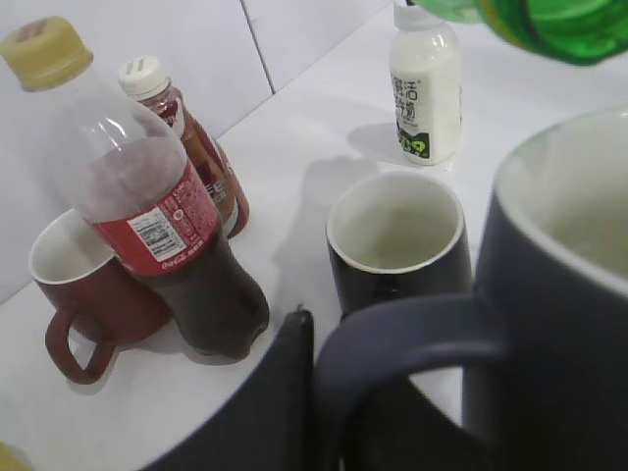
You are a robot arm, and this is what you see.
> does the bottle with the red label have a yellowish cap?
yes, it does
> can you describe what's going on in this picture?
a few bottles and mugs are standing on a white surface, including a soda bottle with a red label, a dark red mug and a small white bottle. a dark mug with a pale rim sits near the middle, and a large dark one fills the right side. something bright green pokes in at the top right, and blurry dark shapes are up close at the bottom.
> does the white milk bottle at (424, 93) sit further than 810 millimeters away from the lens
no
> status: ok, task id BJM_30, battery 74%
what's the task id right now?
BJM_30
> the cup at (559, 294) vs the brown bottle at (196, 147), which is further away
brown bottle
